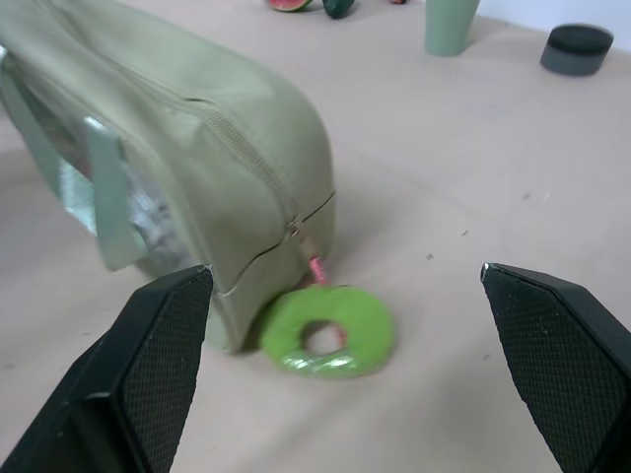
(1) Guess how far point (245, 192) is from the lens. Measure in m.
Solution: around 0.191 m
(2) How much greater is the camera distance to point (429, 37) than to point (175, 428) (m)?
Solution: around 0.442 m
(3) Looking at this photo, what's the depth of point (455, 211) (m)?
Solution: around 0.312 m
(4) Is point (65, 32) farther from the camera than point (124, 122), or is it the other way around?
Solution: point (65, 32)
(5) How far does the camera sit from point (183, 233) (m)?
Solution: around 0.179 m
